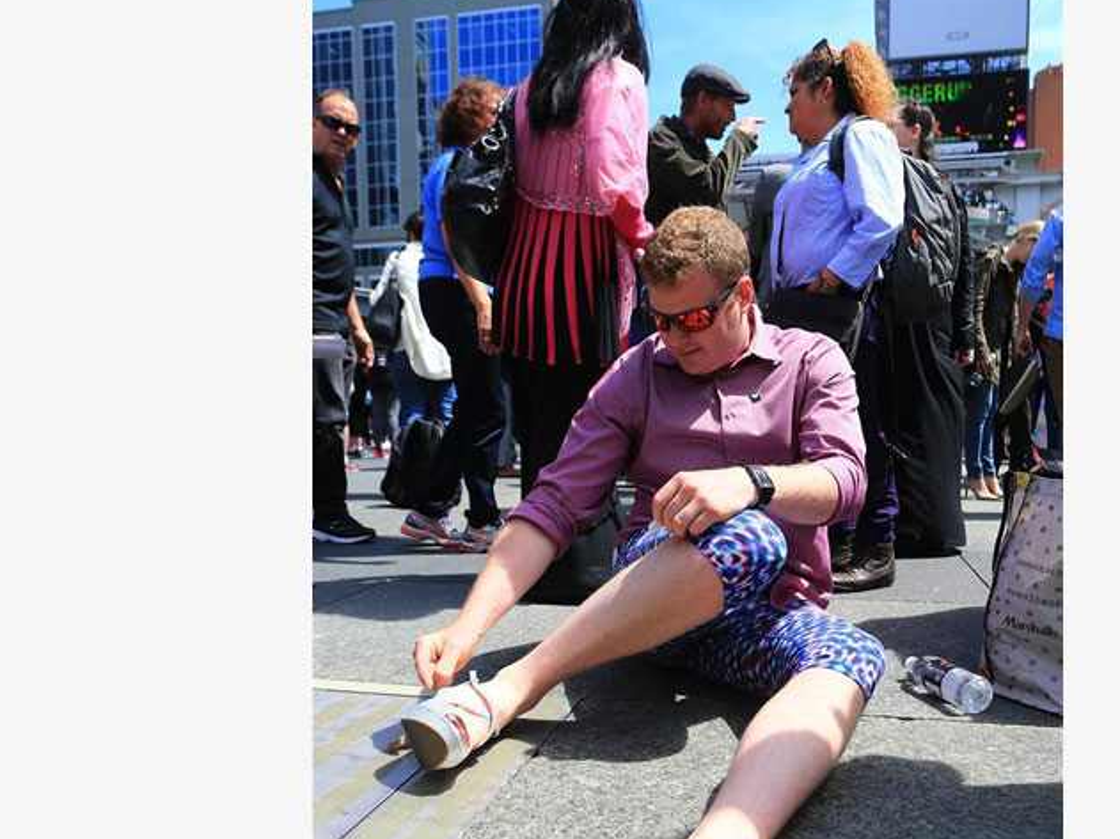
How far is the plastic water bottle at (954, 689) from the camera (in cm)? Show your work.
Endpoints: (903, 666), (991, 704)
Physical size ≈ 21.4 cm
Size in the image = sqrt((991 - 903)^2 + (704 - 666)^2) = 96 px
Focal length ≈ 970 px
Distance from the camera = focal length * physical size / size in the image = 970 * 21.4 / 96 = 216.2 cm
